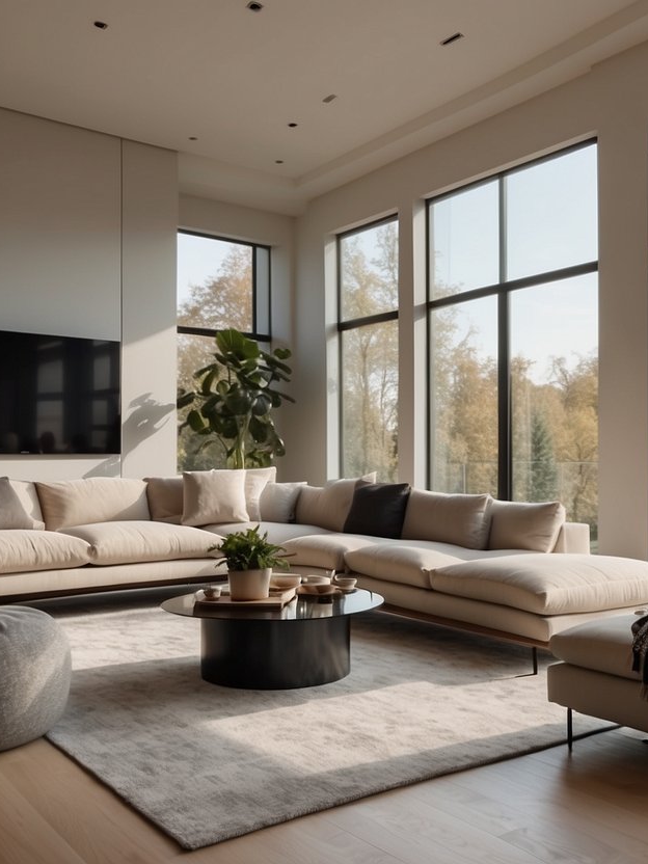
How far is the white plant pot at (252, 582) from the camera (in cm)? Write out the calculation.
Edges: (228, 584), (270, 584)
Real span ≈ 18.7 cm
Span in pixels = 270 - 228 = 42 px
Focal length ≈ 870 px
Depth = focal length × real span / span in pixels = 870 × 18.7 / 42 = 387.4 cm
